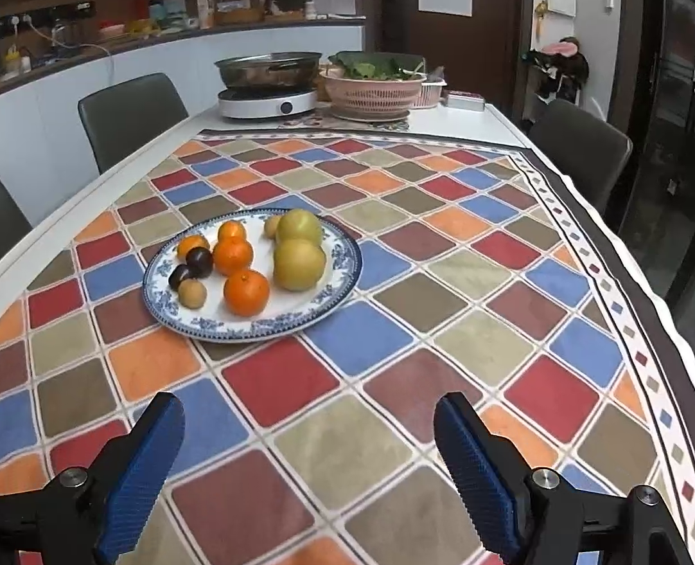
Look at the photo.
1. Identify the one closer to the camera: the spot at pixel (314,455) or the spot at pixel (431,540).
spot at pixel (431,540)
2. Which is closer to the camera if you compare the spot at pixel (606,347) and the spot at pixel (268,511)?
spot at pixel (268,511)
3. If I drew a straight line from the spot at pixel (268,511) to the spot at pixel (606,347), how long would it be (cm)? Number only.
32
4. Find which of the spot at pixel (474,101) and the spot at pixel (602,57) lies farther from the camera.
spot at pixel (602,57)
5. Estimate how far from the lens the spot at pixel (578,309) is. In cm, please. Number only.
36
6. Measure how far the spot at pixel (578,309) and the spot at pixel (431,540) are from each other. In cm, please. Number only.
28
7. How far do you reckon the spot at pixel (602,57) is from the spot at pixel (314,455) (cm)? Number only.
220
